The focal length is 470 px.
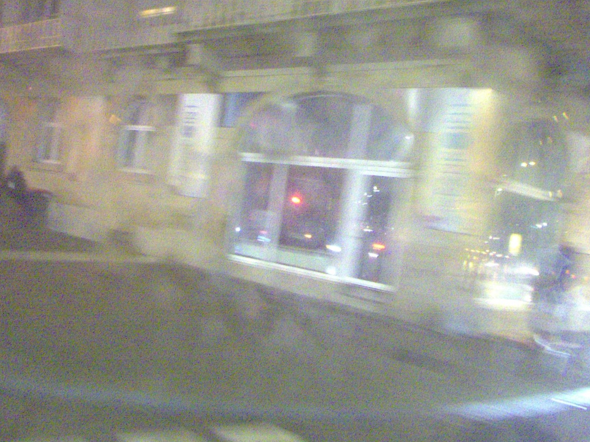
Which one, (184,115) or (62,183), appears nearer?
(184,115)

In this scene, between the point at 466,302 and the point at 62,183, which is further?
the point at 62,183

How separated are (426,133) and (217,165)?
4.43 m

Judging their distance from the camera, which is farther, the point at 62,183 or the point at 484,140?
the point at 62,183

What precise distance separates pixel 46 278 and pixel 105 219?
5.11 m

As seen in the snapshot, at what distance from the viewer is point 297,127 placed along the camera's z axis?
30.3ft

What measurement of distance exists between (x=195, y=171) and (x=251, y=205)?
2.08m

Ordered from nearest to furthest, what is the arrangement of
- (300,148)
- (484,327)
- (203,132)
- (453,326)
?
(453,326)
(484,327)
(300,148)
(203,132)

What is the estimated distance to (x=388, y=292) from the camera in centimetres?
812

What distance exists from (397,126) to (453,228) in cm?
201

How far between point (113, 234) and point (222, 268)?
3655 millimetres

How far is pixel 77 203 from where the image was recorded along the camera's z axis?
12.3 meters

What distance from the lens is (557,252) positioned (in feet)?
25.0

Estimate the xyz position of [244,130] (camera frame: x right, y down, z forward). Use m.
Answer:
(-1.04, -1.81, 9.71)

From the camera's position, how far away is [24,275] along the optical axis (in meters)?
6.85

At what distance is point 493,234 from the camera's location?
7.89 m

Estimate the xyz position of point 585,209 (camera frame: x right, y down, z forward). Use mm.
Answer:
(5800, -217, 9518)

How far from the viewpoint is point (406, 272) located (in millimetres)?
7764

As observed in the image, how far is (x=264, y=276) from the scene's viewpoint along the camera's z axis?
9154mm

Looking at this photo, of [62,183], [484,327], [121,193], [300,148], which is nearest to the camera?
[484,327]

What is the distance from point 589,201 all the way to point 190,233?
831 centimetres

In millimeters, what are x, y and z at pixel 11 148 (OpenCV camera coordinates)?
(-8692, -2156, 14165)

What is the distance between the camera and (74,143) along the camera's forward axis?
12565 mm
